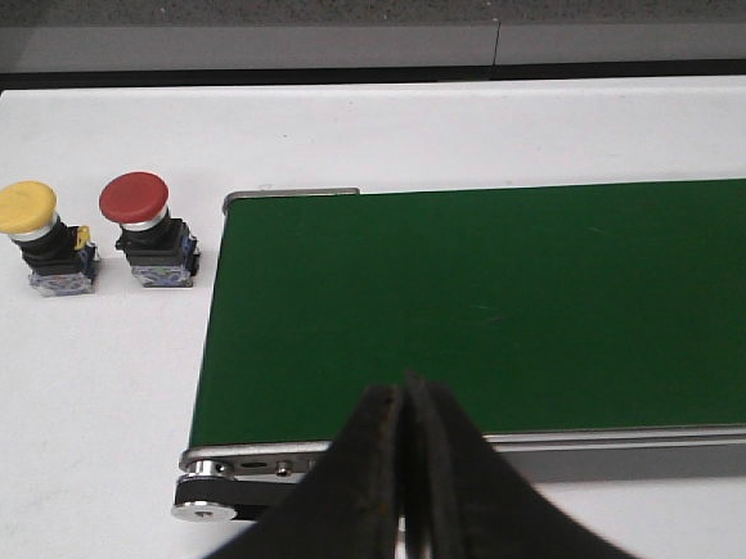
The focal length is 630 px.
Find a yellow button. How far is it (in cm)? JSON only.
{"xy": [22, 206], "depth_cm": 36.0}
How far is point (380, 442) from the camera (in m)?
0.091
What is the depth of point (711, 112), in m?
0.507
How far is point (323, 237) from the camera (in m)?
0.353
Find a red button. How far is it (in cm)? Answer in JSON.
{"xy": [134, 198], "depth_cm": 36.2}
